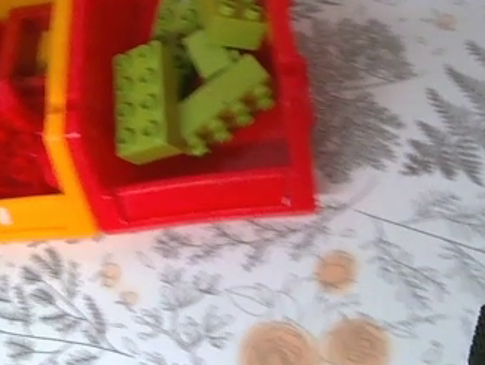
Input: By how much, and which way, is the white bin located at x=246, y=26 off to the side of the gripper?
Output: I can't spot any white bin.
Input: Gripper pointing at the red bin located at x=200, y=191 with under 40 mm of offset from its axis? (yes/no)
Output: no
